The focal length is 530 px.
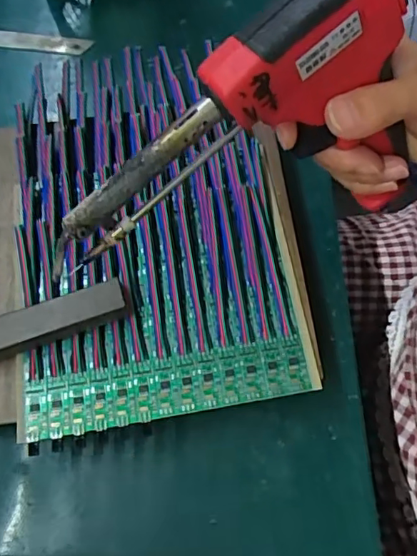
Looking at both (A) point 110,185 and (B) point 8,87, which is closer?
(A) point 110,185

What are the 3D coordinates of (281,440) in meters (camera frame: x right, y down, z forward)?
(0.042, 0.094, 0.308)

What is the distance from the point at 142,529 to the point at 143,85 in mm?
282

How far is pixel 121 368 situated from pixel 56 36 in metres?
0.301

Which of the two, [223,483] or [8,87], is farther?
[8,87]

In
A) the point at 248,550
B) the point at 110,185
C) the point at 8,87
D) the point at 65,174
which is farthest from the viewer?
the point at 8,87

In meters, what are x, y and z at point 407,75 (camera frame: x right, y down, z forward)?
(0.095, -0.097, 0.247)

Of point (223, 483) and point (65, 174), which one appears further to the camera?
point (65, 174)

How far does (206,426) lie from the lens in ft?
1.042

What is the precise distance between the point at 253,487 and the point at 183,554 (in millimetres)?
52

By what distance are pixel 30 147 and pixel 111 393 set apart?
0.566 feet

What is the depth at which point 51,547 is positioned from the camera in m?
0.297

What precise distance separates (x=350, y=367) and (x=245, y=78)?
0.190m

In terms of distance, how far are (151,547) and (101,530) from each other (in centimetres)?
2.9

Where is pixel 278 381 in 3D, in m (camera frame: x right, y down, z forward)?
(0.039, 0.057, 0.291)

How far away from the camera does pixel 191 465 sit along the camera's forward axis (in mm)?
310

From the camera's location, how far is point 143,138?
345 millimetres

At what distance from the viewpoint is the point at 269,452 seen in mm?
307

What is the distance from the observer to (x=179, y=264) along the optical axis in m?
0.321

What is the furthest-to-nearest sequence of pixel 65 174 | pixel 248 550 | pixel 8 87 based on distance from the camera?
1. pixel 8 87
2. pixel 65 174
3. pixel 248 550

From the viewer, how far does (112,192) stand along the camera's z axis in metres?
0.229

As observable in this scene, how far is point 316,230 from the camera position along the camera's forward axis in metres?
0.355

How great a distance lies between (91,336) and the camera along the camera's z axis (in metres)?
0.307
